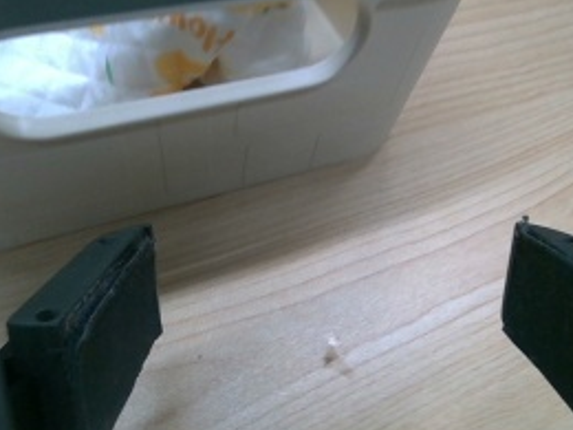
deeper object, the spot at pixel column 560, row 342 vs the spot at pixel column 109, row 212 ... The spot at pixel column 109, row 212
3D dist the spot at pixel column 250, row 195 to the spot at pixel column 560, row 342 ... 10.8 centimetres
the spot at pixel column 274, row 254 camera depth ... 15.5 centimetres
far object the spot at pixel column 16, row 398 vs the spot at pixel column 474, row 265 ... The spot at pixel column 474, row 265
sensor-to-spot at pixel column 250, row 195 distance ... 16.7 centimetres
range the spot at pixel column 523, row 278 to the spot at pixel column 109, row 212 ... 11.1 centimetres
